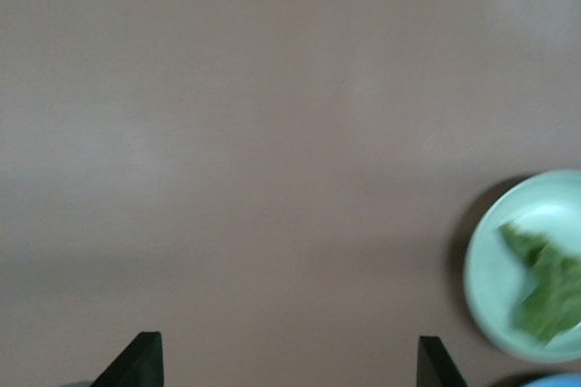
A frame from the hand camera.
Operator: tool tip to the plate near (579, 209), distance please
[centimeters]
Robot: 42.1 cm away.
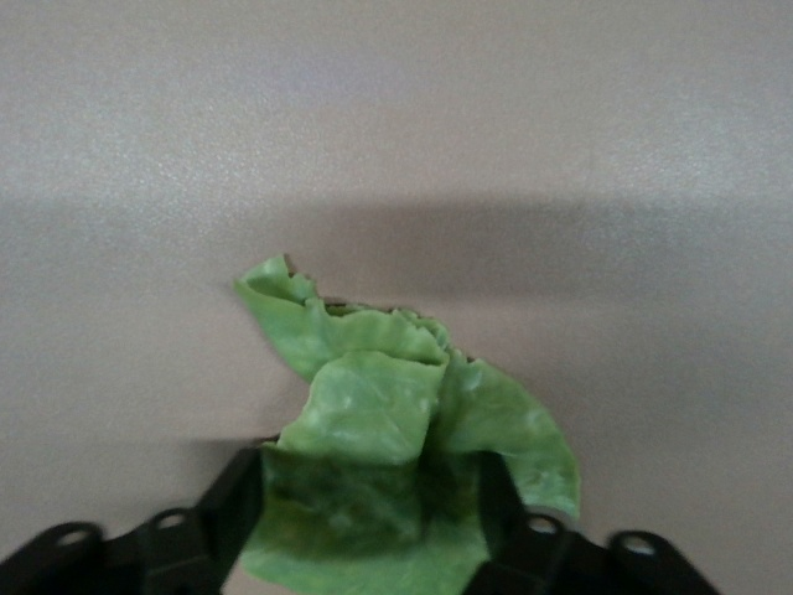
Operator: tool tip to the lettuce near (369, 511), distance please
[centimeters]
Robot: 2.4 cm away.
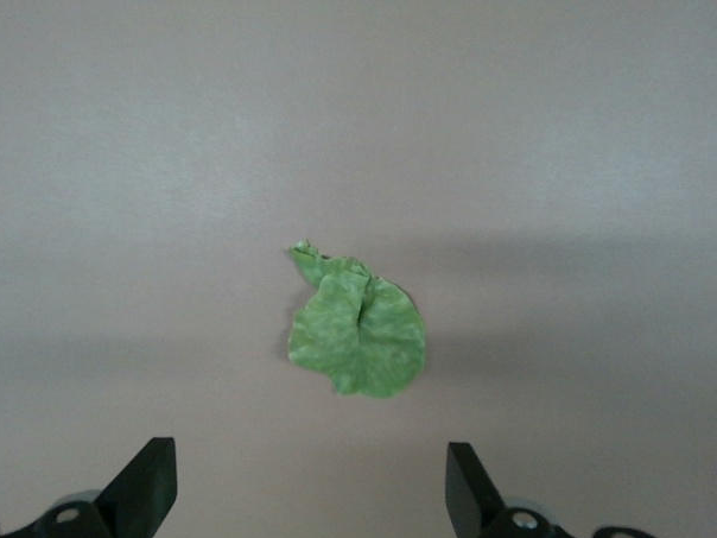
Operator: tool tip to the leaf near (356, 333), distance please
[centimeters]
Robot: 20.9 cm away.
